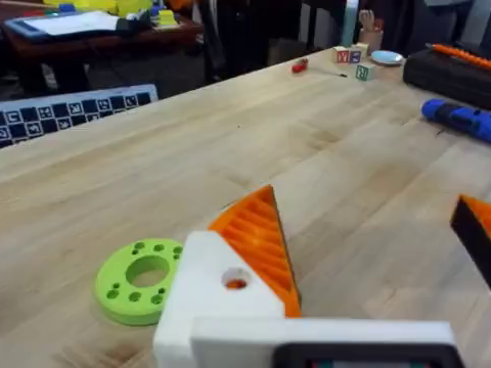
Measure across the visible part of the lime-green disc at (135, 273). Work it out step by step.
True span ≈ 8.4 cm
Endpoints: (120, 322), (147, 239)
Apparent span = sqrt((147 - 120)^2 + (322 - 239)^2) = 87 px
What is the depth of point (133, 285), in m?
0.347
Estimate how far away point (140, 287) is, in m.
0.347
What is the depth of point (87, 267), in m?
0.365
